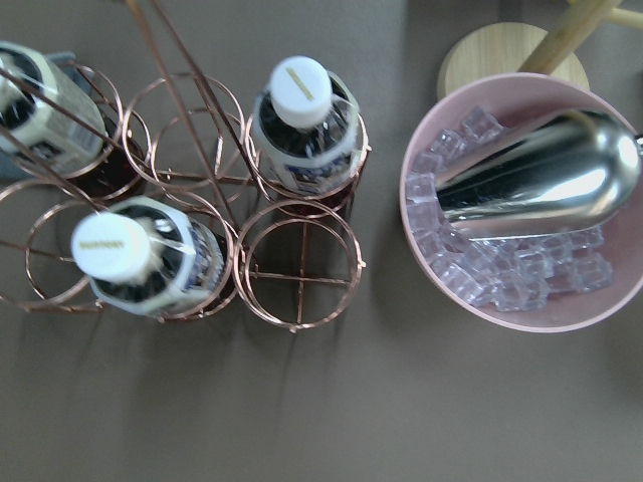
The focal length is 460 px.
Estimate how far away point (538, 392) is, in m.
0.42
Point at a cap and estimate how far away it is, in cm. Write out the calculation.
Pixel: (299, 87)
Edges: (299, 56), (299, 128)
Apparent size = 128 − 56 = 72 px
True size ≈ 3.5 cm
Depth = focal length × true size ÷ apparent size = 460 × 3.5 ÷ 72 = 22.4 cm
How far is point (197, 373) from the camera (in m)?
0.41
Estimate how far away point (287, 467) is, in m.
0.40
